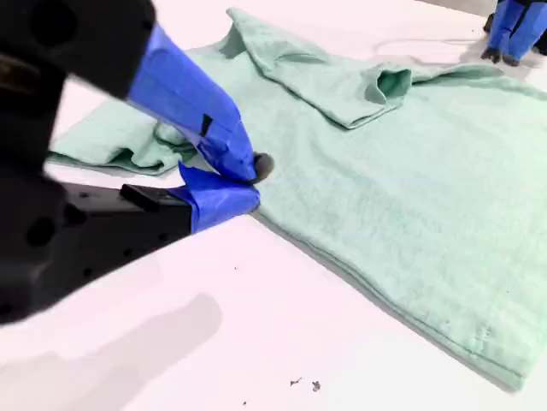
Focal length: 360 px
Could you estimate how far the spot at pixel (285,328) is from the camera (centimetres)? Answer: 14.2 cm
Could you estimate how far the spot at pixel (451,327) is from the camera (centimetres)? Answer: 14.6 cm
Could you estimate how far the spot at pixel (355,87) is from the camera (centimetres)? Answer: 29.7 cm
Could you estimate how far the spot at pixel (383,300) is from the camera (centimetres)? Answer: 15.5 cm
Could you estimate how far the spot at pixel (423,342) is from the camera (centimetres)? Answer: 14.3 cm
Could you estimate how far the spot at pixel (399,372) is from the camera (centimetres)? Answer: 13.3 cm
